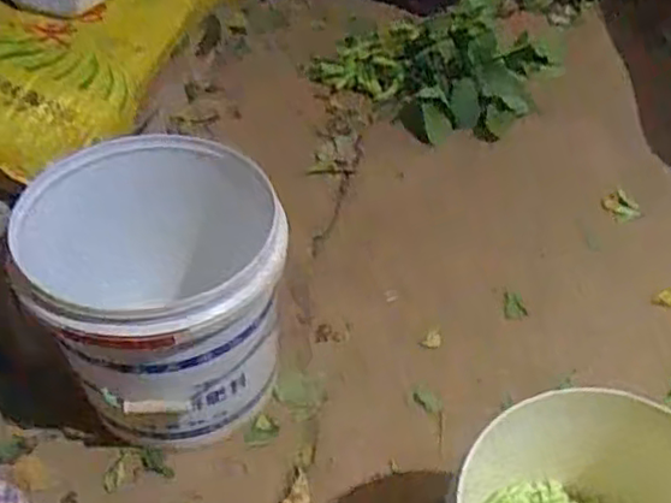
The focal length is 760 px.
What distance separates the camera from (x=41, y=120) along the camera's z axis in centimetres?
82.7

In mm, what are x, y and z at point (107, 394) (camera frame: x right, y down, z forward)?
(-222, 142, 755)

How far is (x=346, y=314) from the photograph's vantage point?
3.206 ft

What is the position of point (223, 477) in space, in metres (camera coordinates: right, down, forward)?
(-0.122, 0.250, 0.828)

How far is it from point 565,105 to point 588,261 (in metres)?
0.340

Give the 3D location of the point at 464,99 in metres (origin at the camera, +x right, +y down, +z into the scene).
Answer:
(0.217, -0.247, 1.277)

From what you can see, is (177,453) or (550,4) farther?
(550,4)

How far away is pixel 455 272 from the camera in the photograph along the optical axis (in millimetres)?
1022

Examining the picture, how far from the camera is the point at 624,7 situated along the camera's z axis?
1.490 meters

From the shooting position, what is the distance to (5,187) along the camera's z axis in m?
0.826

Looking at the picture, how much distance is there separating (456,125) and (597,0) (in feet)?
1.627

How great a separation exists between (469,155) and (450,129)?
0.278 ft

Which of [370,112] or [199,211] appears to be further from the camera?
[370,112]

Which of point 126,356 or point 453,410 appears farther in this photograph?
point 453,410

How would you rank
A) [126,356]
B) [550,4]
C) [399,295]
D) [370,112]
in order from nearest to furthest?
1. [126,356]
2. [399,295]
3. [370,112]
4. [550,4]

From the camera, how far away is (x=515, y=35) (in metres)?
1.412

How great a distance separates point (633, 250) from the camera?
1056mm

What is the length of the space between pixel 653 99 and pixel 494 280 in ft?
1.687

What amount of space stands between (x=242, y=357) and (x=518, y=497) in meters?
0.309

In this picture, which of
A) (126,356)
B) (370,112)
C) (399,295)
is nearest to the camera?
(126,356)

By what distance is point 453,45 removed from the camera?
1301 millimetres

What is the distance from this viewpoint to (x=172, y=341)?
693 mm

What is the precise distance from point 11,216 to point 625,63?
3.436ft
